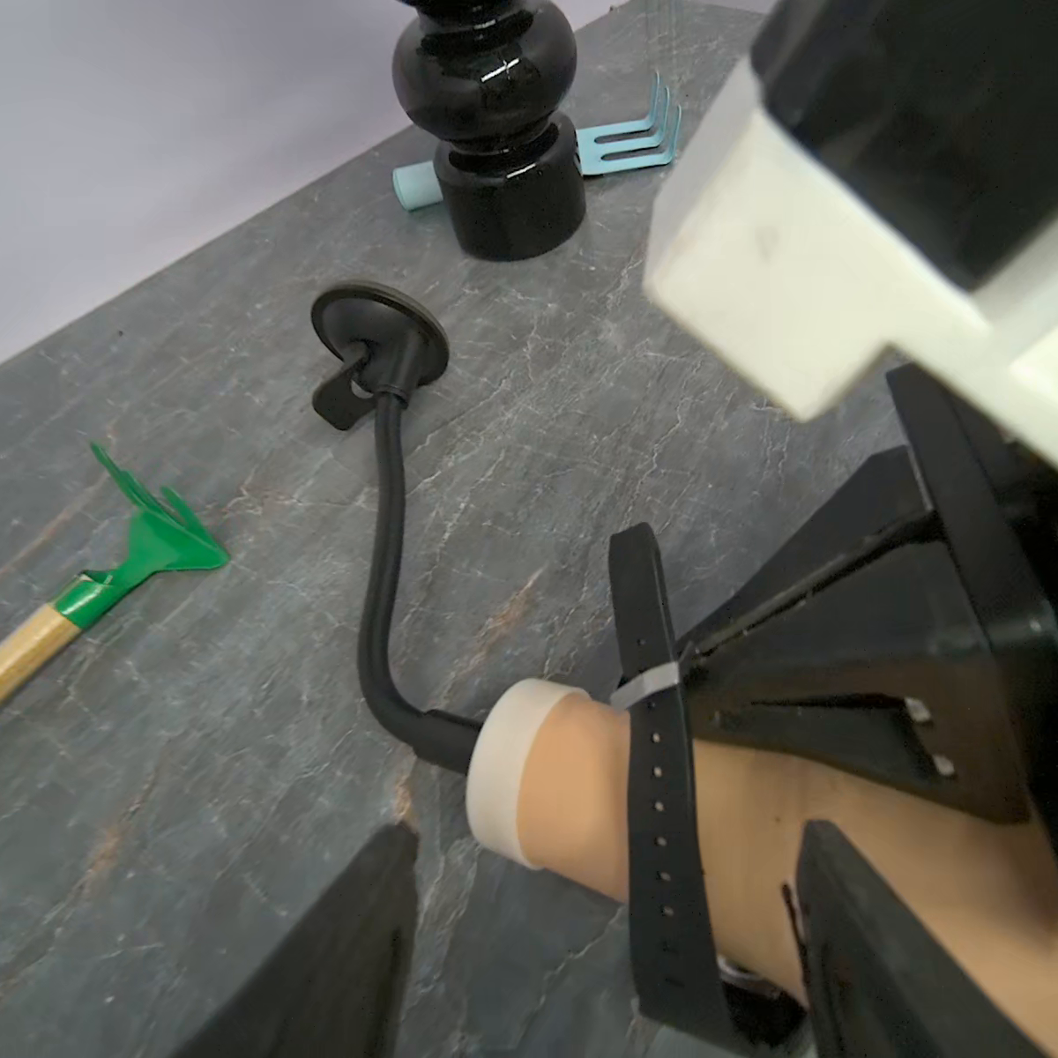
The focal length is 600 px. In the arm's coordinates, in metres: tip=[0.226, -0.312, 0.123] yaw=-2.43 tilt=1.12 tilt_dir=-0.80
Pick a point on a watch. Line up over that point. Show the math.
Watch: at (660, 807)
Going straight down, the gripper lands at: (616, 889)
Offset right in the image ≈ 0.010 m
Offset up in the image ≈ 0.014 m
Image right, in the arm's axes = (cos(yaw), sin(yaw)) = (cos(-2.43), sin(-2.43)) = (-0.757, -0.653)
Image up, in the arm's axes = (-sin(yaw), cos(yaw)) = (0.653, -0.757)
Move = offset right × image right + offset up × image up = 0.010 × (-0.757, -0.653) + 0.014 × (0.653, -0.757) = (0.002, -0.017) m
Target = tip + move = (0.226, -0.312) + (0.002, -0.017) = (0.228, -0.329) m
Distance to move = √(0.002² + (-0.017)²) = 0.017 m
Lined up to begin with (within 0.02 m)? 0.017 < 0.02, so yes
